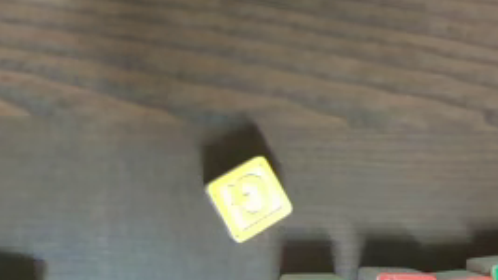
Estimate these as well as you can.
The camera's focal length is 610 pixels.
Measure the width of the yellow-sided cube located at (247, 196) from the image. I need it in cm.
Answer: 3 centimeters.
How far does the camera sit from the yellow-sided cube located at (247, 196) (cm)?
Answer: 28 centimeters.
